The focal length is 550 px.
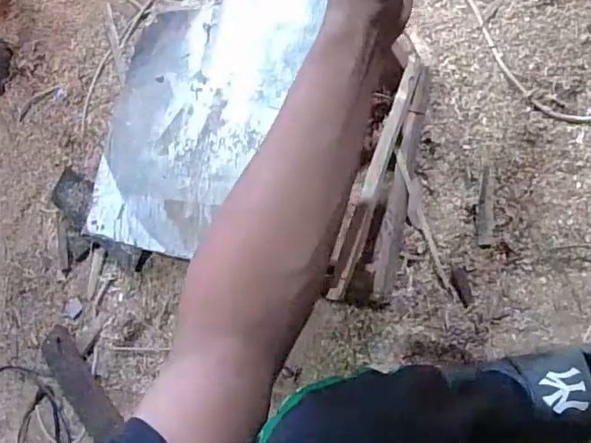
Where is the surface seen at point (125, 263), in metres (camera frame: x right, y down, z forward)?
(-0.290, 0.076, 0.892)

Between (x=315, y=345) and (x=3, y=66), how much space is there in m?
0.928

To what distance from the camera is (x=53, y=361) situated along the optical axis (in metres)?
0.917

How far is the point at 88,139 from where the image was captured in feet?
3.242

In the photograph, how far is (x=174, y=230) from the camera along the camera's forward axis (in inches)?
23.18

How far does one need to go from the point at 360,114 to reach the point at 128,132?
0.384m

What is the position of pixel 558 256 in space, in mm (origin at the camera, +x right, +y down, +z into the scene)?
(318, 50, 620)

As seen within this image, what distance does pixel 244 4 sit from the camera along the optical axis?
617 mm

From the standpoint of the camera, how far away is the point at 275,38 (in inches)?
22.90

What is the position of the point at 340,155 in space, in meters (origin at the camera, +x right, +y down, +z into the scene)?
(0.031, -0.045, 0.373)

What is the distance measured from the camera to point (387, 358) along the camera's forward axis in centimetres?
66.9

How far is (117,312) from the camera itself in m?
0.882

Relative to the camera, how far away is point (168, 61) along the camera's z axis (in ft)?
2.142

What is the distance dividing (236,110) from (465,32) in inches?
14.30

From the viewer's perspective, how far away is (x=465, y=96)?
0.698m
